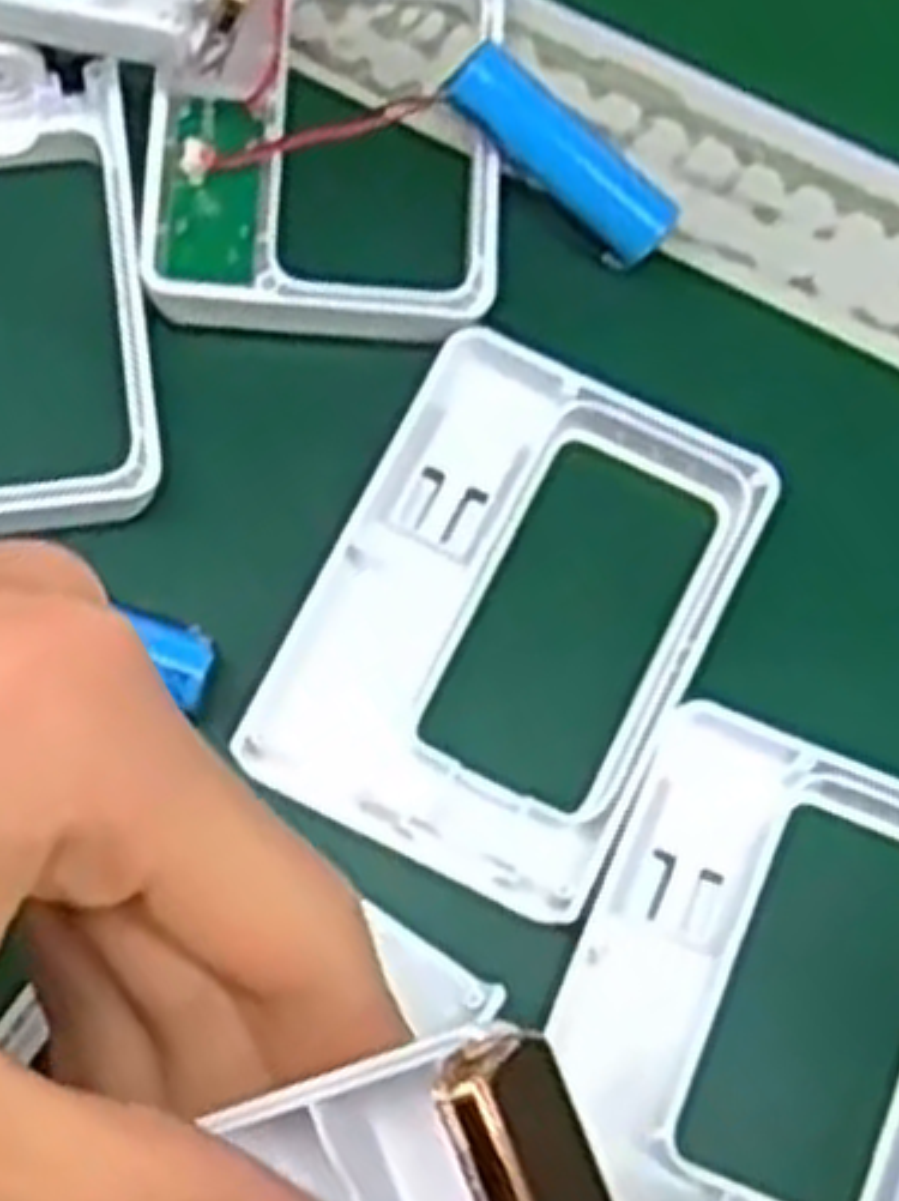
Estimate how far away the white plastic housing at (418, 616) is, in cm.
33.4
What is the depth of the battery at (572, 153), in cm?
35.0
